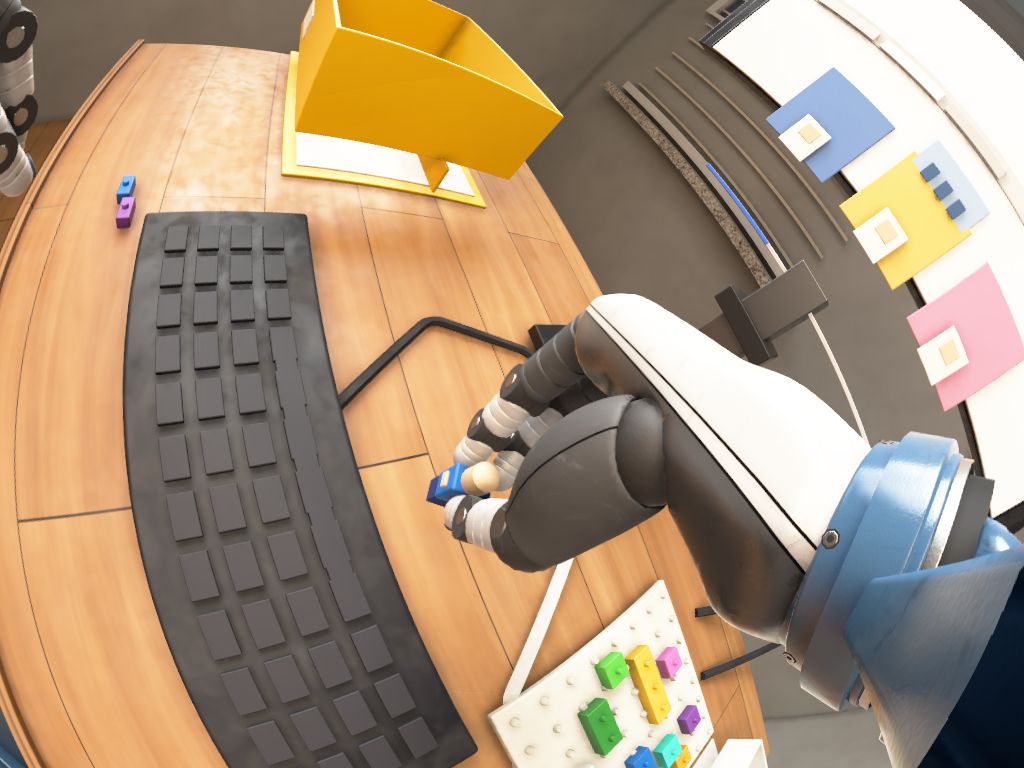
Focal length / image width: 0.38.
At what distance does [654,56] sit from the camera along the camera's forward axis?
4.919 ft

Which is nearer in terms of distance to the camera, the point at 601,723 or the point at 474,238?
the point at 601,723

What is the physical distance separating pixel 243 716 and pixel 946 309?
2.155 feet

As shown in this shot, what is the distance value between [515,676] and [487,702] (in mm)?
37

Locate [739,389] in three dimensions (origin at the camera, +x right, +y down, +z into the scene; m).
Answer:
(0.053, 0.001, 0.082)

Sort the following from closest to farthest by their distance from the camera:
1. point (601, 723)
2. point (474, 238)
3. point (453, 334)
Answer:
point (601, 723) → point (453, 334) → point (474, 238)

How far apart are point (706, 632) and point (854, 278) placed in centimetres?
142.1

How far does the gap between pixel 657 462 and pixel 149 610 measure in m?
0.332

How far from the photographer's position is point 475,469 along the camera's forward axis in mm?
213

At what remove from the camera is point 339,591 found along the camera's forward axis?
23.6cm

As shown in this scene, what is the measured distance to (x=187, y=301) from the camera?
9.93 inches

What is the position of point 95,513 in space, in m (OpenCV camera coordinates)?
(-0.305, 0.095, 0.159)

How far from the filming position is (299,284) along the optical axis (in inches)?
13.01

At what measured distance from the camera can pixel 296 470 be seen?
25.9 centimetres

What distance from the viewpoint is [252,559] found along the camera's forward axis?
210 mm

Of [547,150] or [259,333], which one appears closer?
[259,333]

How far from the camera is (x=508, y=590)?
1.133 feet

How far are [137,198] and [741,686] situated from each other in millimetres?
1142

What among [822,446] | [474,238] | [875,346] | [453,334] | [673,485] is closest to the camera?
[822,446]

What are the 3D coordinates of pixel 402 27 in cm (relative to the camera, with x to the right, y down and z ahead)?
(-23.4, -76.3, 57.3)

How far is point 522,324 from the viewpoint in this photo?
537 millimetres

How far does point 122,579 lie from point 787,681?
2.435m

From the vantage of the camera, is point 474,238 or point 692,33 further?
point 692,33
